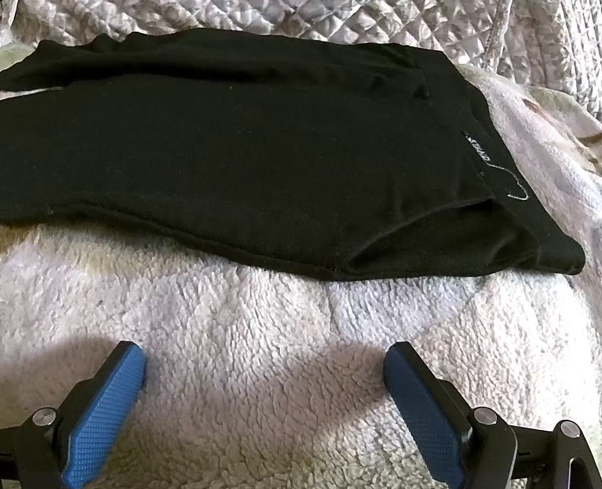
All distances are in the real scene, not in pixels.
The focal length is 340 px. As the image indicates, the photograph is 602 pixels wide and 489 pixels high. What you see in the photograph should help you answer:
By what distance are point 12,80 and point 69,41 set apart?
0.162m

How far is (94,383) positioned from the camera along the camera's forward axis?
0.075m

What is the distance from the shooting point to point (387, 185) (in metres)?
0.170

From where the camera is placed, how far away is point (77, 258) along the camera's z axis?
0.127m

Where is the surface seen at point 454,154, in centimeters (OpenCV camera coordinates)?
(10.4, -6.0, 20.5)

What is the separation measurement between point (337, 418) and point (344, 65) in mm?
302

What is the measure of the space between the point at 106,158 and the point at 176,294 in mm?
106

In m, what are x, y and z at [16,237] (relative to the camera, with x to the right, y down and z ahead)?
(-0.144, -0.005, 0.128)

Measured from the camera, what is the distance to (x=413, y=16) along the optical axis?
0.378m

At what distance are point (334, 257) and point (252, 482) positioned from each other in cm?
8.7

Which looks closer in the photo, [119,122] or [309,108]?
[119,122]

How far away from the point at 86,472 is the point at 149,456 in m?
0.032

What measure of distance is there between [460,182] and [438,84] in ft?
0.526

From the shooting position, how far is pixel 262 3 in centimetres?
36.8

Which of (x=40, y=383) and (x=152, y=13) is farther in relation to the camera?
(x=152, y=13)

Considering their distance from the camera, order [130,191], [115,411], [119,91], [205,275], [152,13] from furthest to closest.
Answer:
1. [152,13]
2. [119,91]
3. [130,191]
4. [205,275]
5. [115,411]

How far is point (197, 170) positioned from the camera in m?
0.165

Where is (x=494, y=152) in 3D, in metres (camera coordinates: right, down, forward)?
(0.150, -0.071, 0.223)

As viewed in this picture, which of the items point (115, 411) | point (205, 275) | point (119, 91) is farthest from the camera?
point (119, 91)

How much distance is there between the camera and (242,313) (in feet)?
0.394

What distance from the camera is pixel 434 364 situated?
0.116 m

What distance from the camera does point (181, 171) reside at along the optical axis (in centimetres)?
16.4

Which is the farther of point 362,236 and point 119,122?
point 119,122
